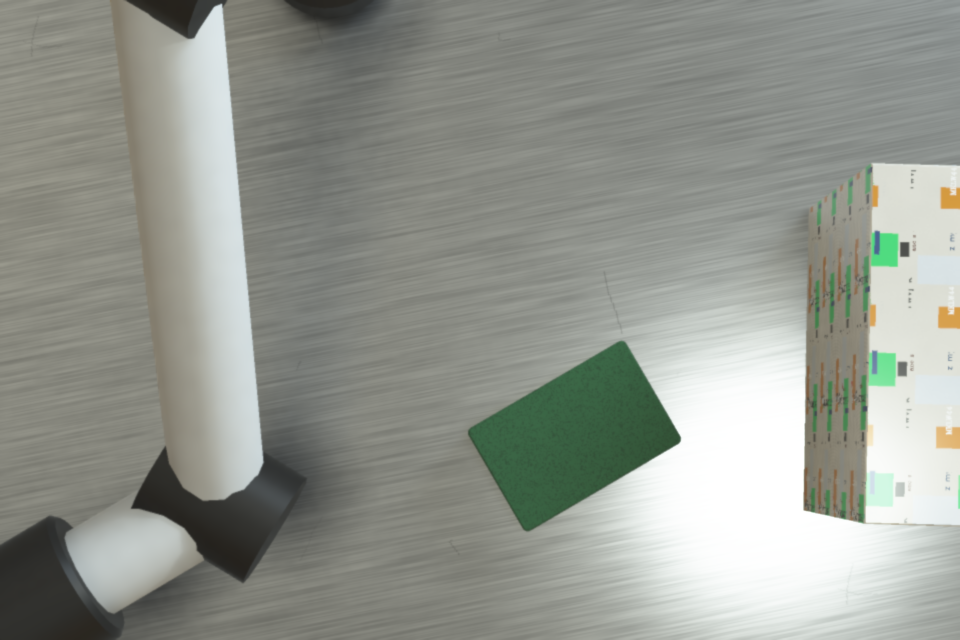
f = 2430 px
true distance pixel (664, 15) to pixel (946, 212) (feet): 1
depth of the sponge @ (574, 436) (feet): 4
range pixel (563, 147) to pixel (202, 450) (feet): 1
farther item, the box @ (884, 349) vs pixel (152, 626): pixel (152, 626)
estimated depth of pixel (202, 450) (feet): 4
